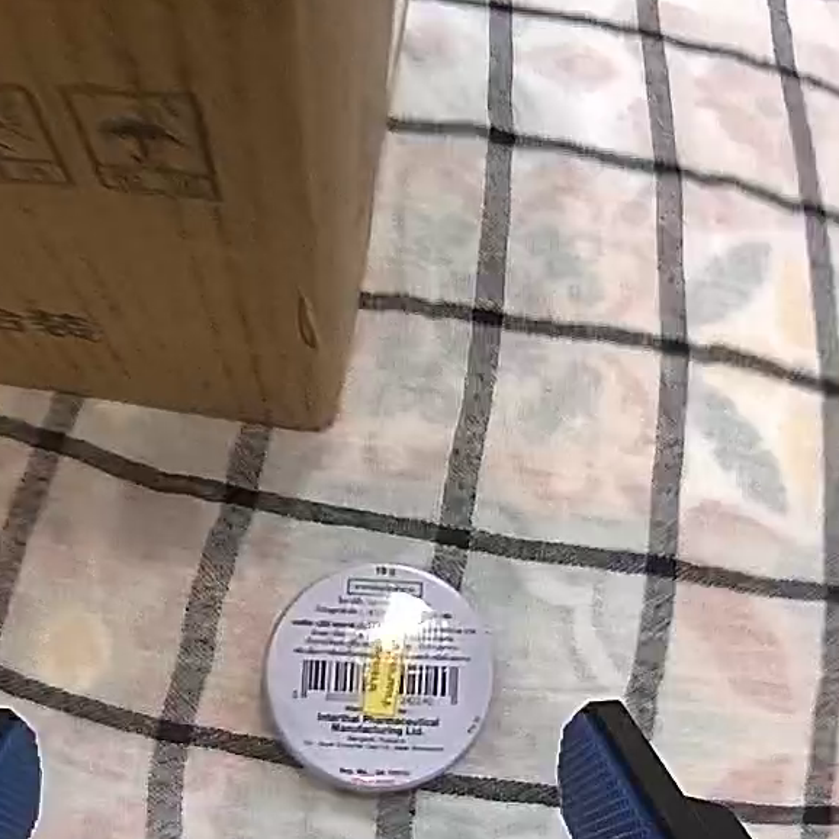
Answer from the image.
Operator: I'm curious how wide the round labelled lid at column 382, row 661 is. Use a full sentence.
Robot: Side to side, the width of the round labelled lid at column 382, row 661 is about 49 mm.
Operator: Need depth of the round labelled lid at column 382, row 661 from the camera. Use a full sentence.
Robot: The camera is separated from the round labelled lid at column 382, row 661 by 188 mm.
